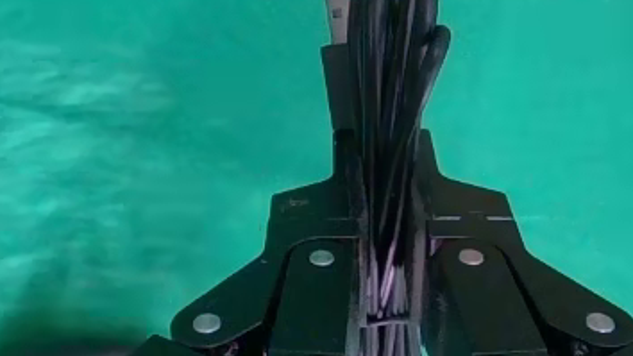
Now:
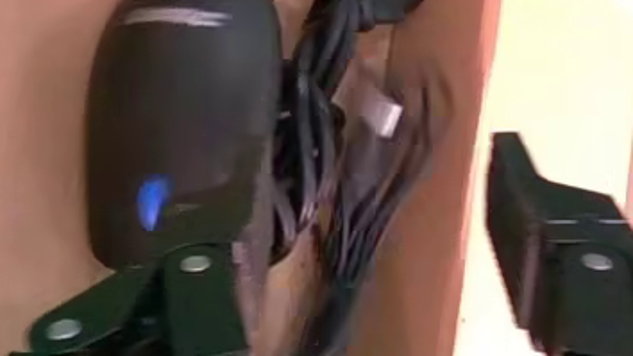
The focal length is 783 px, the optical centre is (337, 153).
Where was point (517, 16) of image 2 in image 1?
out of view
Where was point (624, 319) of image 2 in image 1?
on the gripper
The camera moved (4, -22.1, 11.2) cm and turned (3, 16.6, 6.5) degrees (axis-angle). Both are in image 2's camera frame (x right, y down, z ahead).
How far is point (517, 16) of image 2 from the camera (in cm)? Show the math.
Match in image 1: out of view, so can't triangulate
Depth by eye ≈ 35.0 cm
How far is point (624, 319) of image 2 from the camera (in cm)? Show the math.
Match in image 1: it moves with the camera, so can't triangulate
Depth by eye ≈ 10.4 cm
